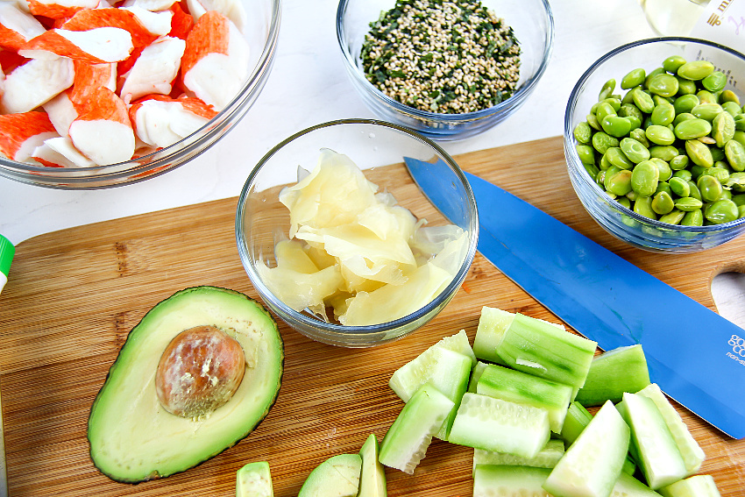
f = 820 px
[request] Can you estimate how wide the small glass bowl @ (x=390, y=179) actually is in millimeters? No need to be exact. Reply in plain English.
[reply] roughly 106 mm
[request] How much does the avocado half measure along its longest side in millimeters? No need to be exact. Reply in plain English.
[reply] I'd say 94 mm.
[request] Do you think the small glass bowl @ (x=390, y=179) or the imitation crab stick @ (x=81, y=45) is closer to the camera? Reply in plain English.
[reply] The imitation crab stick is closest.
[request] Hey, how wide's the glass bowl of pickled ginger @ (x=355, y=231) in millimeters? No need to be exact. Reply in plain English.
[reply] Around 106 mm, I'd say.
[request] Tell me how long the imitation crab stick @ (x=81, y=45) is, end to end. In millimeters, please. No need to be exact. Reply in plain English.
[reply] Approximately 49 mm.
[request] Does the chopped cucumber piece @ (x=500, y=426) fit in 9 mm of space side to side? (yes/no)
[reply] No
